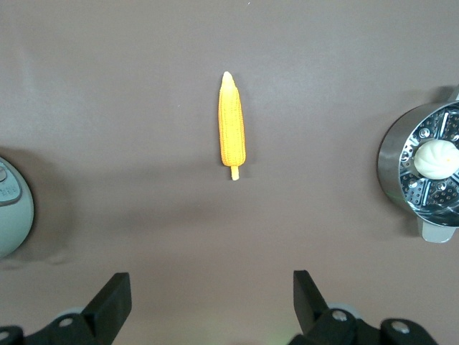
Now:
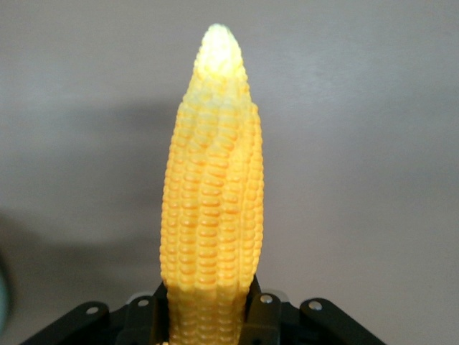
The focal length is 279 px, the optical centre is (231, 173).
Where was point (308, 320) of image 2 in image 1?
on the gripper
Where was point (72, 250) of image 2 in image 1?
[74, 173]
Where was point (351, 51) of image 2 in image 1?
[229, 35]
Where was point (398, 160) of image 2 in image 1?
[269, 98]
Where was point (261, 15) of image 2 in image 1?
[177, 19]
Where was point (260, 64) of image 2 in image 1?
[179, 46]
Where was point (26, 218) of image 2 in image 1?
[46, 152]
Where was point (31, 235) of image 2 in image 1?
[48, 164]
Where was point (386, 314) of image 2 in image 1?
[282, 206]
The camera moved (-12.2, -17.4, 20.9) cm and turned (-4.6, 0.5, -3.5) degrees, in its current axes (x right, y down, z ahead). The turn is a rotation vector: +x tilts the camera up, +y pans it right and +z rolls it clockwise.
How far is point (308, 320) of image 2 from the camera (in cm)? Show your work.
In image 1: it moves with the camera, so can't triangulate
Depth by eye ≈ 10.3 cm
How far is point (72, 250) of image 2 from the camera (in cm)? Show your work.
In image 1: (74, 173)
Lens distortion: small
Without the rotation = (74, 173) rotated by (4.6, -0.5, 3.5) degrees = (71, 141)
Parallax in y = 141 − 250 = -109 px
Pixels from centre = 141 − 173 = -32 px
Depth = (focal length × move down − pixels from centre × move ahead) / parallax = (279 × (-17.4) − (-32) × 20.9) / (-109) = (-4854.6 − (-668.8)) / (-109) = -4185.8 / (-109) = 38.4 cm
